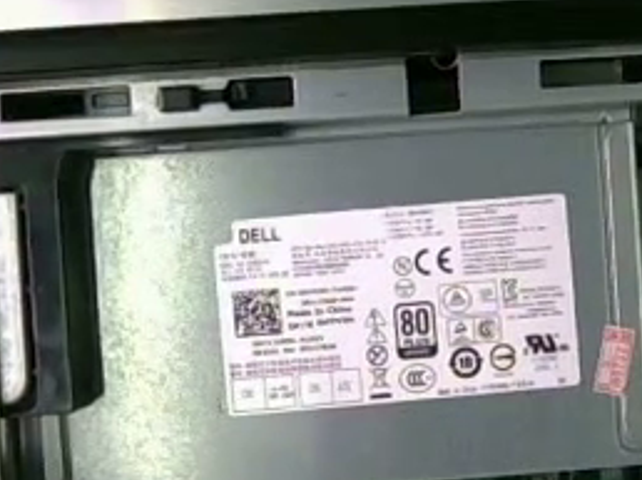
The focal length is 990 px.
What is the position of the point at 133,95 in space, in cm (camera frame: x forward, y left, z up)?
(20.9, 3.8, 3.0)

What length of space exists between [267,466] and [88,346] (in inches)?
1.82

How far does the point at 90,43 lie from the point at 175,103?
2.1cm

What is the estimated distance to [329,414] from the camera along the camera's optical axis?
0.216 meters

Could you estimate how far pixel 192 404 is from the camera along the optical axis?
218mm

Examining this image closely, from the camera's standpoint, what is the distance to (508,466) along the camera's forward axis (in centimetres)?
21.4

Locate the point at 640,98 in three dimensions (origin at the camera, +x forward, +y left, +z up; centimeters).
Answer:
(20.4, -6.8, 3.0)

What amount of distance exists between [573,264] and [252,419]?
78 millimetres

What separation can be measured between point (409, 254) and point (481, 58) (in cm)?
4.5

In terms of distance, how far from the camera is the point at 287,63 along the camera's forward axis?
20.7 cm

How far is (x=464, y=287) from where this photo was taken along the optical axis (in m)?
0.214

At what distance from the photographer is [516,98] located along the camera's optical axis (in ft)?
0.672

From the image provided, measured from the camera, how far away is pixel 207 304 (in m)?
0.218

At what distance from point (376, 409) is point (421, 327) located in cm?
2.0

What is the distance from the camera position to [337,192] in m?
0.216

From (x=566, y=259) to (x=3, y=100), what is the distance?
0.403 ft

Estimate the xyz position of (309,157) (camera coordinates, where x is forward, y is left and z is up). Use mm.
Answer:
(216, 2, 18)

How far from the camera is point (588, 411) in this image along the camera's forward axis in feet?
0.696
